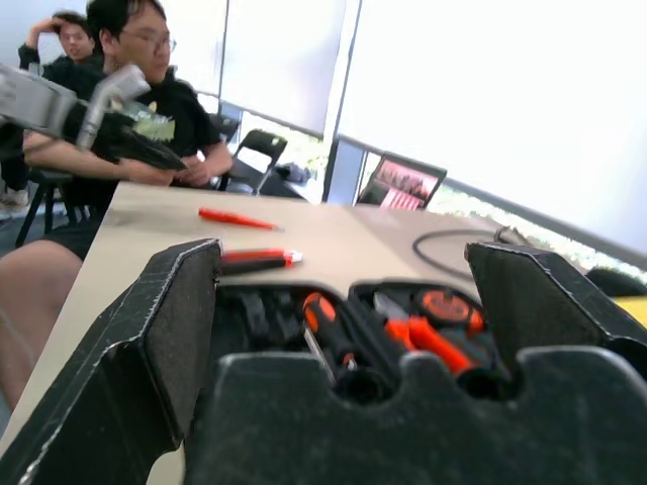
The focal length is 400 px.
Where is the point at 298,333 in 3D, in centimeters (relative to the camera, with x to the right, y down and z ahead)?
(-1.7, 7.6, 32.3)

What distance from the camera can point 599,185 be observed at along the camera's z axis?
30.10 inches

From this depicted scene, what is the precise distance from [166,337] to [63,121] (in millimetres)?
464

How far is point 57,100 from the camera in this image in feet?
1.370

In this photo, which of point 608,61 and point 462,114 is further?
point 462,114

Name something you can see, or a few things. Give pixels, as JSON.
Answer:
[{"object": "person", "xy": [193, 118]}]

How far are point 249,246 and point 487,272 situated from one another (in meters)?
0.436

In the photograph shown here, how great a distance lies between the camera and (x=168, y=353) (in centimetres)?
6.5

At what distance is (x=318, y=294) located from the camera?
368 millimetres

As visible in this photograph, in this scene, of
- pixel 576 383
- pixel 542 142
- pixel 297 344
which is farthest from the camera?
pixel 542 142

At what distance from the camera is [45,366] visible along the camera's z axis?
0.263 meters

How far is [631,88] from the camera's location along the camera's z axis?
28.67 inches

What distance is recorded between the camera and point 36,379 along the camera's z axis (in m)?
0.250

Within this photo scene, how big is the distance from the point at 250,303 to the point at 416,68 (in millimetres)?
1115

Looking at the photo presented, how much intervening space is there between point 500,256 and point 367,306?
311mm

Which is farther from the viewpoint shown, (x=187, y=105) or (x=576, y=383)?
(x=187, y=105)

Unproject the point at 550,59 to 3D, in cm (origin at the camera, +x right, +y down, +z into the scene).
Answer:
(50.3, -39.5, 86.0)

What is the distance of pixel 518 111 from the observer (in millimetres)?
922
